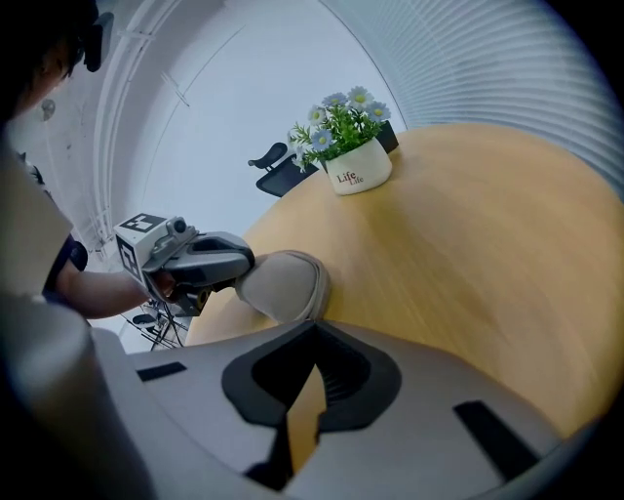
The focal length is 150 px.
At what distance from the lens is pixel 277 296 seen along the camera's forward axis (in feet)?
0.467

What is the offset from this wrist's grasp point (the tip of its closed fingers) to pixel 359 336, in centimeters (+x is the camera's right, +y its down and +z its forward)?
(3.4, 0.0, -2.8)

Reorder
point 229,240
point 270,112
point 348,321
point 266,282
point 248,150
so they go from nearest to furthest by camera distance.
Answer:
point 348,321, point 266,282, point 229,240, point 270,112, point 248,150

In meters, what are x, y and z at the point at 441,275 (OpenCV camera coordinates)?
(0.104, 0.023, 0.098)

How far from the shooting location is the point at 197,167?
1.251m

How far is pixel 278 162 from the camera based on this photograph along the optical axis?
44.31 inches

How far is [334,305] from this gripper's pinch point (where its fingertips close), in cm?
4.3

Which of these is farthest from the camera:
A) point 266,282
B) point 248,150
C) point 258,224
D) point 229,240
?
point 248,150

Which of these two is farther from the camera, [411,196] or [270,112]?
[270,112]

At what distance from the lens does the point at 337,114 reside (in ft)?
0.589

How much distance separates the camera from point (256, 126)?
100.5cm

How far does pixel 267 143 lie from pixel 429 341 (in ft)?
4.905

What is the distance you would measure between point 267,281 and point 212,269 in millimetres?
62

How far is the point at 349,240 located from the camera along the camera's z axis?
0.641ft

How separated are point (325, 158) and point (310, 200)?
0.156 metres

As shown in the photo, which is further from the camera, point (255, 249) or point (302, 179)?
point (302, 179)

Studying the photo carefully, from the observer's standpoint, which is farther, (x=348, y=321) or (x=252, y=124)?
(x=252, y=124)

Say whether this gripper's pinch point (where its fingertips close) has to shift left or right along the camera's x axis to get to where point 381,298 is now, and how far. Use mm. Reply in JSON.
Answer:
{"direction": "right", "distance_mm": 65}

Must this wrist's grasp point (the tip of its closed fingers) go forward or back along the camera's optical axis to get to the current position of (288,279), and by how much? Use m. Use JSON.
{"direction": "forward", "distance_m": 0.040}

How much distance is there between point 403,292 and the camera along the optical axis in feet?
0.362

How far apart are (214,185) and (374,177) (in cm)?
176.2

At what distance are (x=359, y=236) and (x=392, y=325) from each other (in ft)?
0.386

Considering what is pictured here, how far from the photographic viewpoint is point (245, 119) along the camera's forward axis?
962 mm

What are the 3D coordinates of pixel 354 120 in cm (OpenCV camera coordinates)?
(6.4, -20.4, 19.0)

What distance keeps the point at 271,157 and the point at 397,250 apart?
4.025 feet

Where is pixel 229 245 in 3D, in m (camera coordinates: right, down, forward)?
(-0.103, -0.002, 0.166)

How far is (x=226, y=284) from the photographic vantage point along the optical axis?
20.3 cm
